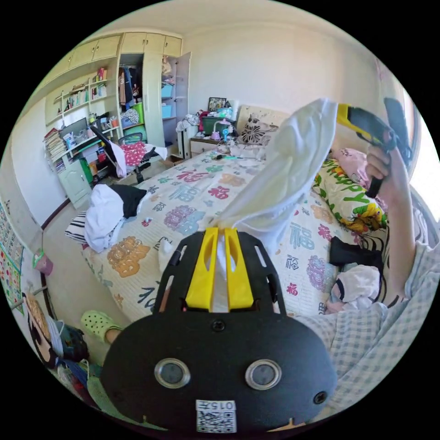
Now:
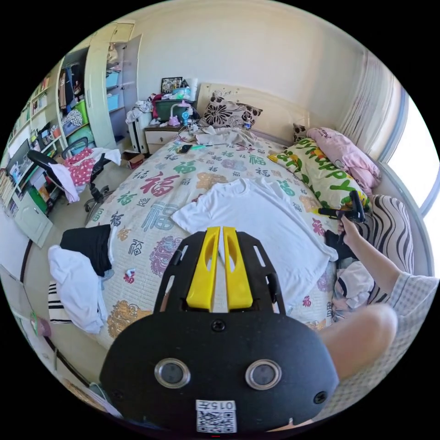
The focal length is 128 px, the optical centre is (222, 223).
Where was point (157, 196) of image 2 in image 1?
[187, 182]
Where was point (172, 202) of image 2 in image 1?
[196, 186]
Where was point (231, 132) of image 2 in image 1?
[261, 149]
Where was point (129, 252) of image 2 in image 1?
[153, 208]
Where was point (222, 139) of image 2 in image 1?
[252, 154]
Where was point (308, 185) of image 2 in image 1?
[325, 199]
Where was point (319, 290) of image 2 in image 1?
[310, 286]
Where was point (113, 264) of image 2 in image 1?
[138, 214]
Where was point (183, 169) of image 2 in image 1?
[213, 169]
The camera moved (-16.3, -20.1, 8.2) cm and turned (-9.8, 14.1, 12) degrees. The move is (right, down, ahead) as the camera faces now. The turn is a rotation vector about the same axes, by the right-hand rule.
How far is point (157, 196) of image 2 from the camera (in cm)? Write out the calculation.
In image 1: (187, 182)
Lens distortion: too large to triangulate
Estimated depth ≈ 62.6 cm
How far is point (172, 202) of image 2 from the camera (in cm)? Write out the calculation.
In image 1: (196, 186)
Lens distortion: small
Without the rotation = (196, 186) rotated by (9.8, -14.1, -12) degrees = (146, 167)
Parallax in y = 167 − 202 = -35 px
Pixels from centre = 167 − 223 = -56 px
Depth = (focal length × move down − pixels from centre × move ahead) ÷ parallax = (128 × (-20.1) − (-56) × 8.2) ÷ (-35) = (-2572.8 − (-459.2)) ÷ (-35) = -2113.6 ÷ (-35) = 60.4 cm
